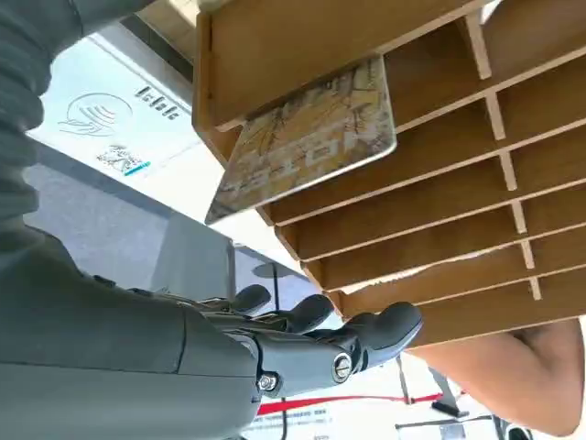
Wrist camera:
**Question:** Is the distance from the camera to the spot at column 276, row 164 smaller than the distance from the camera to the spot at column 460, row 46?
(a) No (b) Yes
**Answer:** b

**Question:** Is the card at column 307, row 138 farther from the camera than the spot at column 445, row 52?
(a) No (b) Yes
**Answer:** a

**Question:** What depth would a depth sensor at the camera report for the spot at column 557, row 291?
(a) 10.7 centimeters (b) 21.4 centimeters (c) 15.2 centimeters
**Answer:** b

**Question:** In terms of distance to the camera, which is greater: the spot at column 469, row 43 or the spot at column 278, row 186?
(a) the spot at column 278, row 186 (b) the spot at column 469, row 43
**Answer:** b

**Question:** In this picture, how far from the camera is the spot at column 273, row 181?
(a) 6.9 centimeters (b) 11.4 centimeters
**Answer:** b

